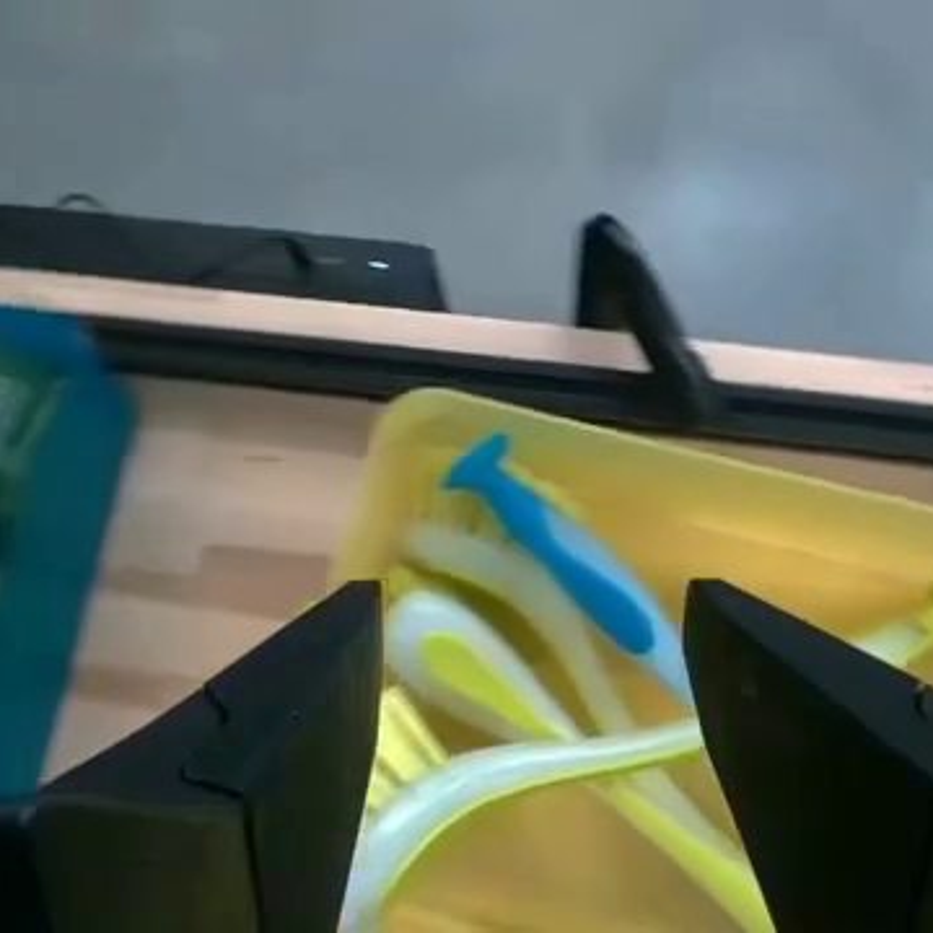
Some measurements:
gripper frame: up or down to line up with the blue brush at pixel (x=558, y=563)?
Down.
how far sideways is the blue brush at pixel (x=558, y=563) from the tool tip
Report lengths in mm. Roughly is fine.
21 mm to the right.
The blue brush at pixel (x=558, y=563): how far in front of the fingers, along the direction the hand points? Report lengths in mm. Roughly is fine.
167 mm.
